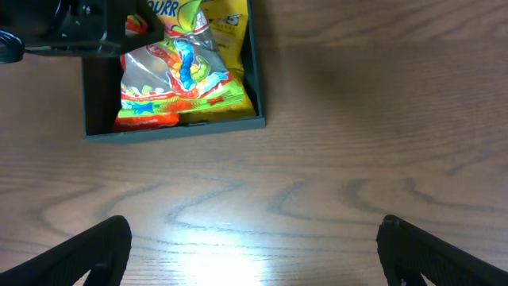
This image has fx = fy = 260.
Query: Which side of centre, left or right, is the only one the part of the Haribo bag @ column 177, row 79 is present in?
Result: Left
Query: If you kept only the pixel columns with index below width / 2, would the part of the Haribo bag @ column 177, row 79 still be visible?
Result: Yes
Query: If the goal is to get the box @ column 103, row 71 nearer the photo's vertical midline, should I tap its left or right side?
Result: Left
